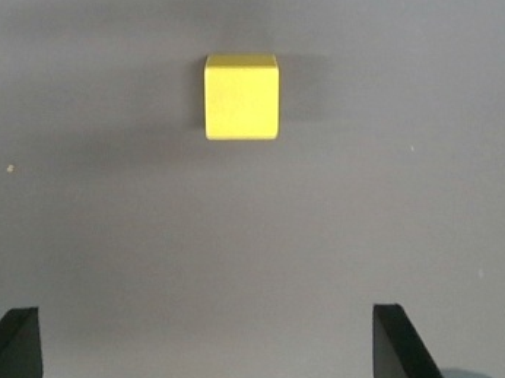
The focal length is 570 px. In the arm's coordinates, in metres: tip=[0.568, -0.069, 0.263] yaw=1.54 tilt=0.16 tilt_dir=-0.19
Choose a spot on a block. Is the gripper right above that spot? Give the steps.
Block: at (241, 98)
Where the gripper would land: (232, 110)
Gap right in the image ≈ 0.006 m
Gap up in the image ≈ 0.008 m
Image right, in the arm's axes = (cos(yaw), sin(yaw)) = (cos(1.54), sin(1.54)) = (0.031, 1.000)
Image up, in the arm's axes = (-sin(yaw), cos(yaw)) = (-1.000, 0.031)
Move = gap right × image right + gap up × image up = 0.006 × (0.031, 1.000) + 0.008 × (-1.000, 0.031) = (-0.008, 0.006) m
New position = tip + move = (0.568, -0.069) + (-0.008, 0.006) = (0.560, -0.063) m
Length of the move = √((-0.008)² + 0.006²) = 0.010 m
Lined up (within 0.02 m)? 0.010 < 0.02, so yes
